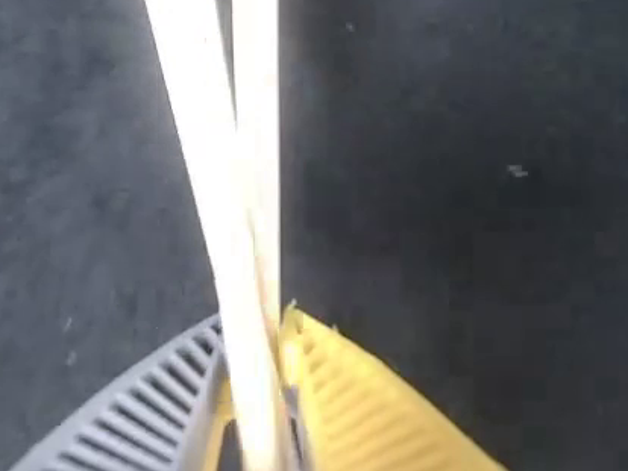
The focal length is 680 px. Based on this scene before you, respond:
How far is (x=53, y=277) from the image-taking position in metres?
0.192

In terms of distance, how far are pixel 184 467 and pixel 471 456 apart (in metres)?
0.040

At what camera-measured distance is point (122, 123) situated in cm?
17.8

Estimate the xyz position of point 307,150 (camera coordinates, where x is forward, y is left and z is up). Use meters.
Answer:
(0.173, 0.002, 0.022)

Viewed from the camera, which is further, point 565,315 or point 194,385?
point 565,315

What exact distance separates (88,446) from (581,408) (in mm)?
146

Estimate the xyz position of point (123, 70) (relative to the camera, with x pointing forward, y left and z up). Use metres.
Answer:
(0.173, 0.048, 0.042)

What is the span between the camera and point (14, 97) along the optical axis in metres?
0.174

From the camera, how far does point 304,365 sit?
0.123 meters

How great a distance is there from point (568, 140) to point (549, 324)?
0.164ft

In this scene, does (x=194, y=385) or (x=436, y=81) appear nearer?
(x=194, y=385)

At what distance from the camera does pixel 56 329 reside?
19.7 cm

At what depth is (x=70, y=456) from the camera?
9.3cm

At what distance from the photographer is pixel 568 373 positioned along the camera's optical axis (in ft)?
0.626

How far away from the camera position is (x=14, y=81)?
17.2 cm

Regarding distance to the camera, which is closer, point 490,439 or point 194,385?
point 194,385

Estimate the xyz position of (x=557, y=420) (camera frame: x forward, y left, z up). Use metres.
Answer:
(0.195, -0.068, -0.052)

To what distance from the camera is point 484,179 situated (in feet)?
0.571

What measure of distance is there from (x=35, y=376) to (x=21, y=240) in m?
0.043

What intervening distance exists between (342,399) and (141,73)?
0.104m
